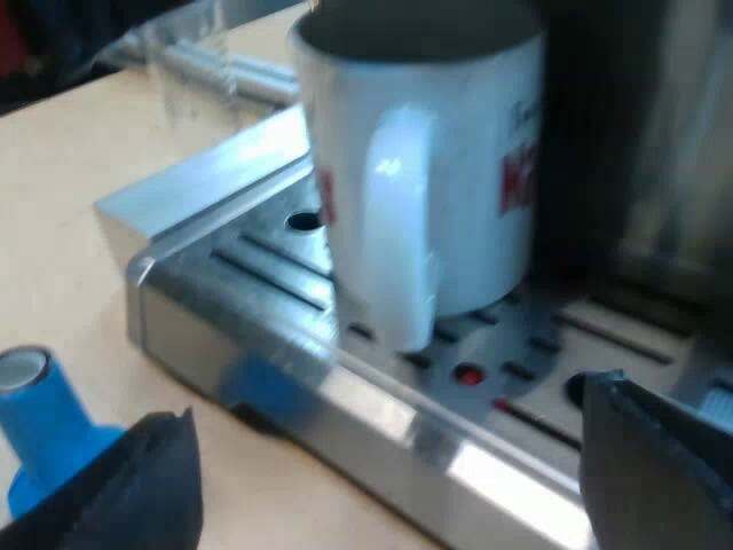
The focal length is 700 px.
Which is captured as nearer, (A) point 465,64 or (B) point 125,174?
(A) point 465,64

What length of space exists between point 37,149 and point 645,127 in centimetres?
43.7

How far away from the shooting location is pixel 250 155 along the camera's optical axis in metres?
0.374

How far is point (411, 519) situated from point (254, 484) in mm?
70

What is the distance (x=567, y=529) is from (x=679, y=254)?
0.387 feet

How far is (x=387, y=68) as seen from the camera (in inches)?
7.77

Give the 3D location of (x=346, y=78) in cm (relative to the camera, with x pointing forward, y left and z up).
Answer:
(20.3, 0.9, 6.1)

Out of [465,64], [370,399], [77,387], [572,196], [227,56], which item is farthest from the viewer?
[227,56]

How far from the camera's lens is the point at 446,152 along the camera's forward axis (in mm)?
210

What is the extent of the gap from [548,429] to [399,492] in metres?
0.052

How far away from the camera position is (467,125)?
20.7 cm

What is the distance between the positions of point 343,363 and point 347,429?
0.072 ft

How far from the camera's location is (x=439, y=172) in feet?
0.701

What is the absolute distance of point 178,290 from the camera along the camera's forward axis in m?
0.280

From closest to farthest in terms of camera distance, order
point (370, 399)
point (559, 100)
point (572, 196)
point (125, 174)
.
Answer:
point (370, 399), point (559, 100), point (572, 196), point (125, 174)

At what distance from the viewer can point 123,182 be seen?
463 millimetres

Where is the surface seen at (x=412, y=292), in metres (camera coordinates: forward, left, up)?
(0.196, -0.010, -0.001)

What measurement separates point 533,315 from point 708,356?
0.057m

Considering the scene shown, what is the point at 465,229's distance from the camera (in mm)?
231

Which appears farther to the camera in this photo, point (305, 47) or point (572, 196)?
point (572, 196)

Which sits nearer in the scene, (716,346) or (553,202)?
(716,346)

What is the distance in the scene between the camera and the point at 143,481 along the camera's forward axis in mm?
90

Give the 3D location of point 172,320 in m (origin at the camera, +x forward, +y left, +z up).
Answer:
(0.283, 0.083, -0.013)
